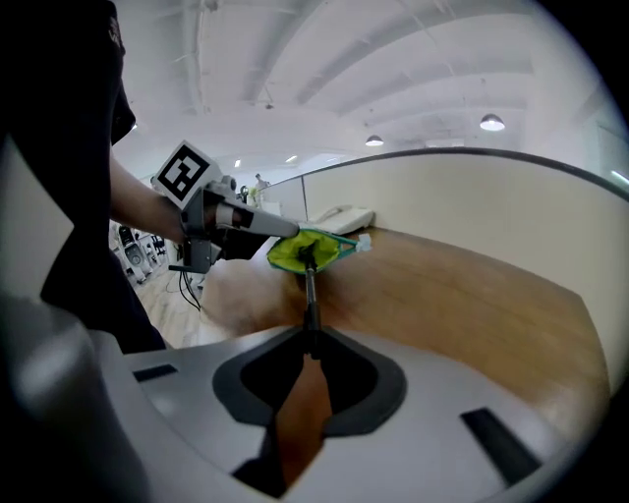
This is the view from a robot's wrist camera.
Q1. Can you tell how far point <240, 160> is from the camera? [centimetres] Leave out the unit.
A1. 348

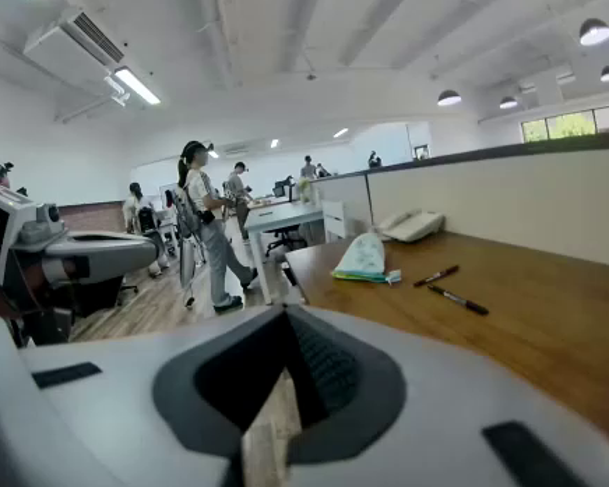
Q2. Can you tell how far the pouch @ <363, 257> is from the camera? [centimetres] Leave out the unit.
A2. 62

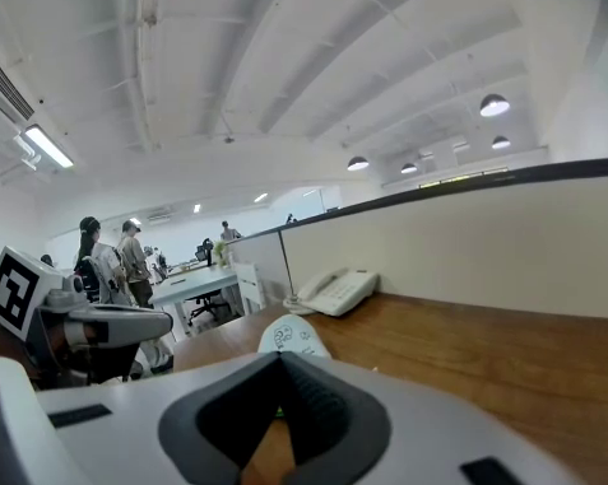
Q3. Can you tell how far the pouch @ <292, 335> is from the camera? [centimetres] Leave out the unit.
A3. 33

